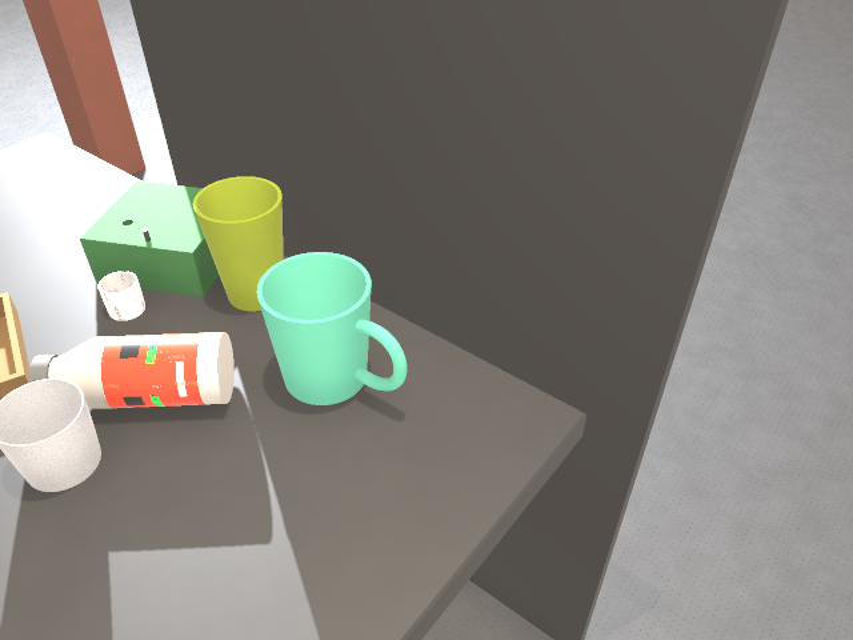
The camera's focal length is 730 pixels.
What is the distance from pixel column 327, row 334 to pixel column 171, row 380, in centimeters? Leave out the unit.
12.4
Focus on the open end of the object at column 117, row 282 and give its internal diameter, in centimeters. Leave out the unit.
2.8
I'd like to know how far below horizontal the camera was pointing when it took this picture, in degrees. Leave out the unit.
41
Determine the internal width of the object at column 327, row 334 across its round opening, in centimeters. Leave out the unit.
7.6
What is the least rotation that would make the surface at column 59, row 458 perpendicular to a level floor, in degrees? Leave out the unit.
4
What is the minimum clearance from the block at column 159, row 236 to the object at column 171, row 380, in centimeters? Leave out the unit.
9.3
